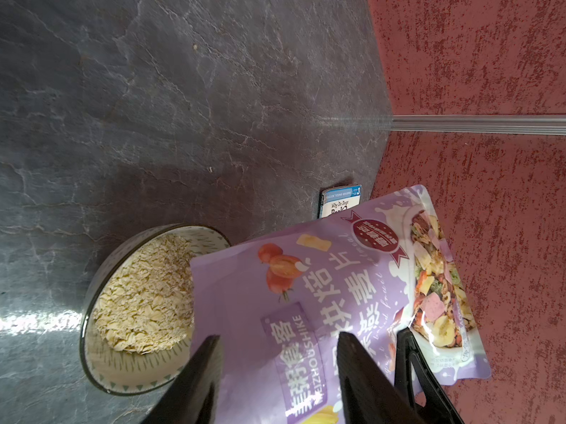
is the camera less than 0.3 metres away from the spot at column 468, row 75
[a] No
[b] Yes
a
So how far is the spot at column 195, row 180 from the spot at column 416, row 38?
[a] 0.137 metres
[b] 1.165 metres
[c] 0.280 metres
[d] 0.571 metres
d
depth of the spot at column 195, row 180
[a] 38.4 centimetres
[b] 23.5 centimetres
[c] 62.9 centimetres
b
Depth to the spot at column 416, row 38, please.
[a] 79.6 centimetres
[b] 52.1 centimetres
b
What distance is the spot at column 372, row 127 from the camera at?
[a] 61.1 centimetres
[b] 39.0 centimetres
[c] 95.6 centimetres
a
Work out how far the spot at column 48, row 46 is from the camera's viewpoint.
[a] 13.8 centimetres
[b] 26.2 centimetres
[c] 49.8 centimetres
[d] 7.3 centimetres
a
